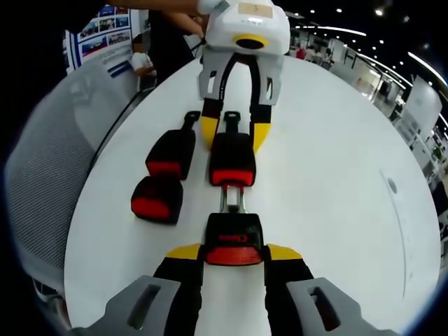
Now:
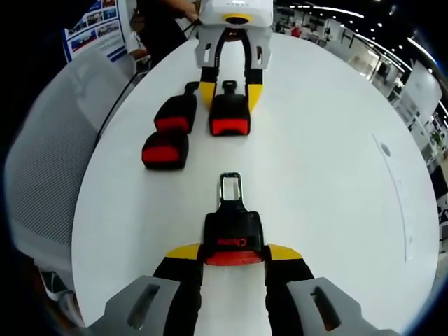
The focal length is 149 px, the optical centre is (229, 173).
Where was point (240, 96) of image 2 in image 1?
[244, 136]
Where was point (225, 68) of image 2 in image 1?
[230, 95]
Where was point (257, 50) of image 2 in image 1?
[267, 82]
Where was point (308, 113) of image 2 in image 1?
[318, 154]
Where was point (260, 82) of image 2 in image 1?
[268, 121]
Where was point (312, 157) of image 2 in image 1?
[320, 211]
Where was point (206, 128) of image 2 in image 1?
[205, 173]
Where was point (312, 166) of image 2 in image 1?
[320, 221]
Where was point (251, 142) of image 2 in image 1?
[255, 194]
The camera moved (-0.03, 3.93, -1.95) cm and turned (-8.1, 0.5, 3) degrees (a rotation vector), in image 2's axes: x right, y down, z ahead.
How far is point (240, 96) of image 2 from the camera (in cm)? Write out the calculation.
Same point in image 1: (244, 136)
Lens distortion: too large to triangulate
Estimated depth ≈ 19.4 cm
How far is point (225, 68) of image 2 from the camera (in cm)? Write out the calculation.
Same point in image 1: (230, 95)
Lens distortion: too large to triangulate
Estimated depth ≈ 31.0 cm
